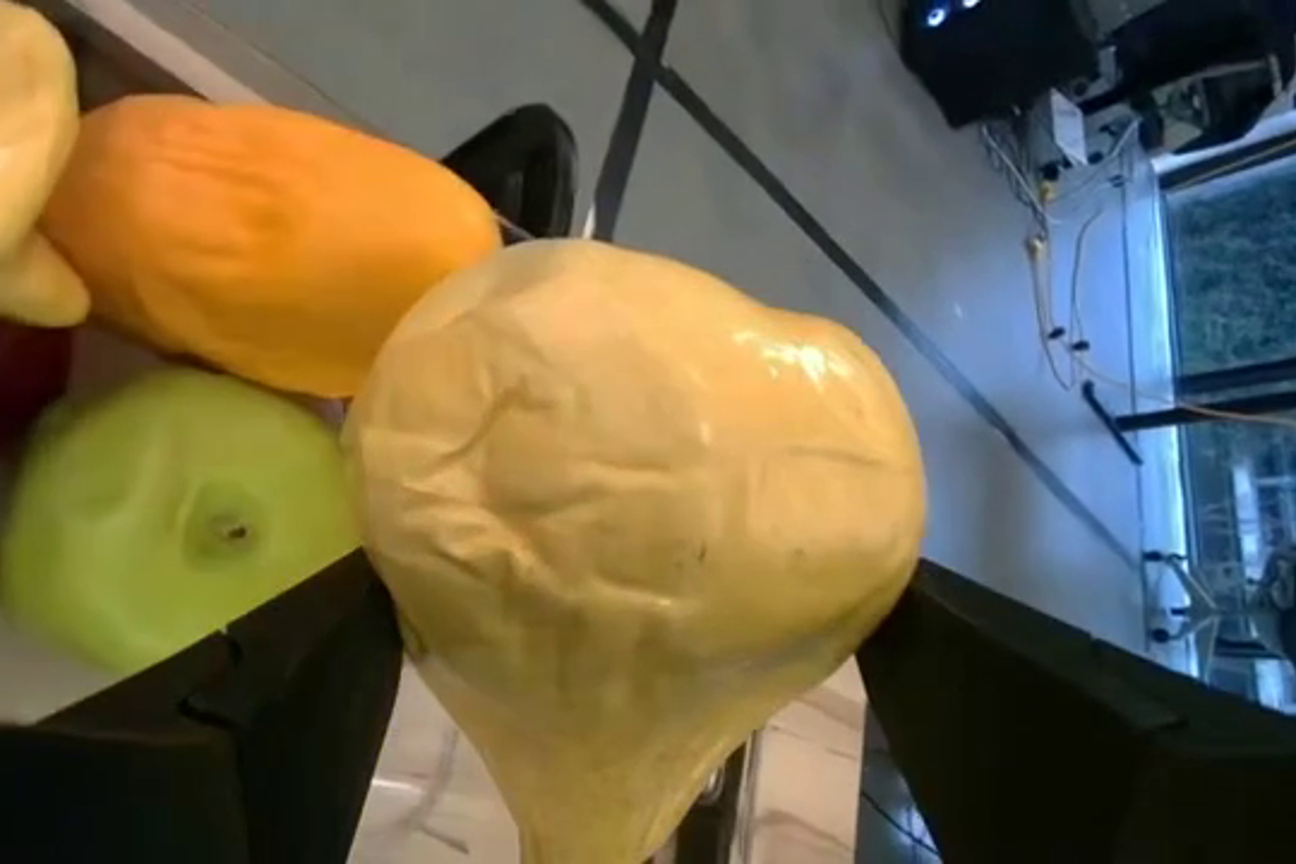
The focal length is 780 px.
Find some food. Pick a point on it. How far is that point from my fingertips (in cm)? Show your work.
Where the fingertips would meet: at (630, 569), depth ≈ 10.9 cm
Food: at (632, 440), depth ≈ 8.1 cm
Ahead = object depth − fingertip depth = 8.1 − 10.9 = -2.8 cm
Right of the fingertips ≈ -0.2 cm
Down from the fingertips ≈ -1.8 cm
Distance = √(ahead² + right² + down²) = √((-2.8)² + (-0.2)² + (-1.8)²) = 3.3 cm
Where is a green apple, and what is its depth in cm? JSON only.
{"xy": [178, 517], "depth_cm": 14.7}
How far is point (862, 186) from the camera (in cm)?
245.7
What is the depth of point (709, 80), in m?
1.984
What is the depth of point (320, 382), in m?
0.157
